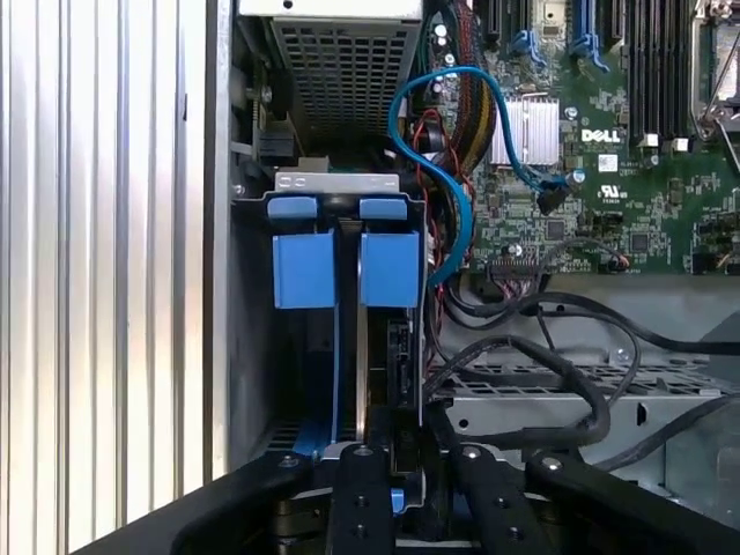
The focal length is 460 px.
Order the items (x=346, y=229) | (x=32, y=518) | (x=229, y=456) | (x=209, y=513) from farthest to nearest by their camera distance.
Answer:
(x=32, y=518), (x=346, y=229), (x=229, y=456), (x=209, y=513)

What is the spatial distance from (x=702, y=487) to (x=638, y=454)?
0.026 metres

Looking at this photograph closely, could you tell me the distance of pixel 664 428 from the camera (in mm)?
212

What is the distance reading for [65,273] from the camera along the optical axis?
30.3cm

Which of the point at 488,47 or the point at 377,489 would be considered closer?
the point at 377,489

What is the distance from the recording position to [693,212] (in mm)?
311

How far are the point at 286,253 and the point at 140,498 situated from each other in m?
0.246

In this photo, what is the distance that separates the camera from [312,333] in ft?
1.003

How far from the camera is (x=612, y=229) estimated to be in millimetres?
307

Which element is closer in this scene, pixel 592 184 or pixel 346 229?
pixel 346 229

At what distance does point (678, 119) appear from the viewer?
0.303 m

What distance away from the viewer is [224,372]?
5.98 inches

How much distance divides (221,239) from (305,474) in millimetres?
82

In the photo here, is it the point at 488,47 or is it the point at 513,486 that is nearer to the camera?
the point at 513,486

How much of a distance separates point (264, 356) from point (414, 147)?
5.49 inches

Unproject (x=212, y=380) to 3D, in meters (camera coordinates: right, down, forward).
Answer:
(-0.052, 0.032, 0.151)

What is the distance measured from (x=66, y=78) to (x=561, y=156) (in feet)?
1.104

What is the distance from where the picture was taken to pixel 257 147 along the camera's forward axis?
0.175 meters

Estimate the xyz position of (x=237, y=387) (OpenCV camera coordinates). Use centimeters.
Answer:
(-5.0, 3.9, 17.2)

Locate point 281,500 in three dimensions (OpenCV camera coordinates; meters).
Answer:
(-0.019, 0.047, 0.098)

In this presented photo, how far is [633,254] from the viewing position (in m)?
0.309

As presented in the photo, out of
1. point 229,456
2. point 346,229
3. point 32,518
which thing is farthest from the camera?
point 32,518

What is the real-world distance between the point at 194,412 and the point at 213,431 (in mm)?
174
